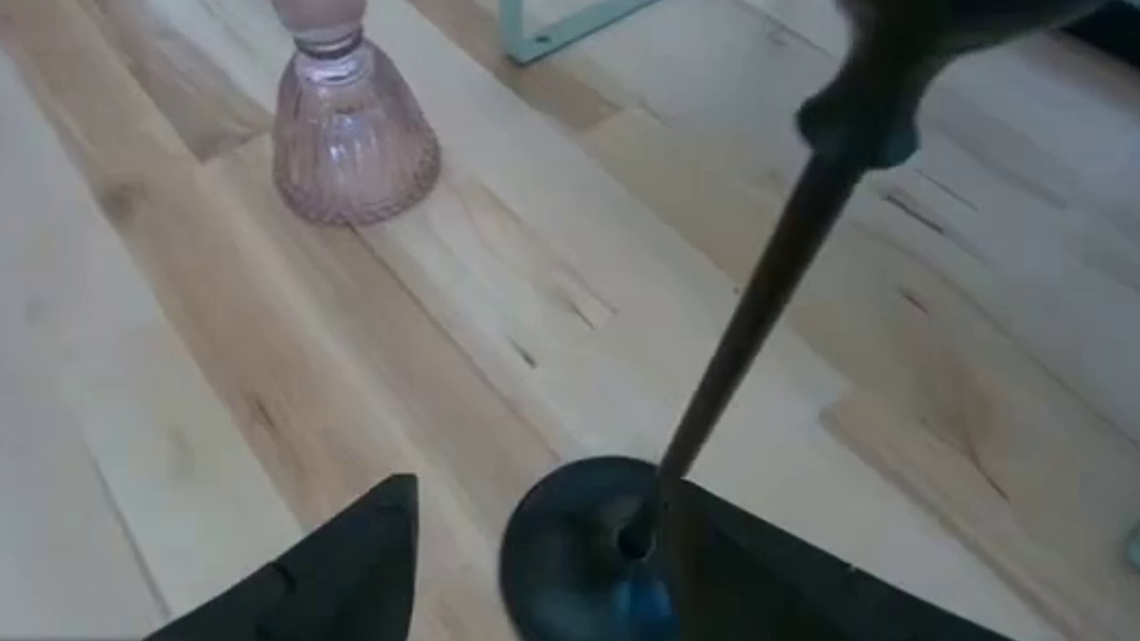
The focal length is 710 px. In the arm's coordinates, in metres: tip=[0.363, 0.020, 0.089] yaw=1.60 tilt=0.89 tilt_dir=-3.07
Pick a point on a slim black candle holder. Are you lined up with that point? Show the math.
Slim black candle holder: at (614, 575)
Spot straight below the gripper: (532, 634)
Error right in the image: about 0.023 m
Error up in the image: about 0.015 m
Image right, in the arm's axes = (cos(yaw), sin(yaw)) = (cos(1.60), sin(1.60)) = (-0.029, 1.000)
Image up, in the arm's axes = (-sin(yaw), cos(yaw)) = (-1.000, -0.029)
Move = error right * image right + error up * image up = 0.023 * (-0.029, 1.000) + 0.015 * (-1.000, -0.029) = (-0.016, 0.023) m
Target = tip + move = (0.363, 0.020) + (-0.016, 0.023) = (0.347, 0.043) m
Distance to move = sqrt((-0.016)^2 + 0.023^2) = 0.028 m
Lined up (within 0.02 m)? 0.028 >= 0.02, so no
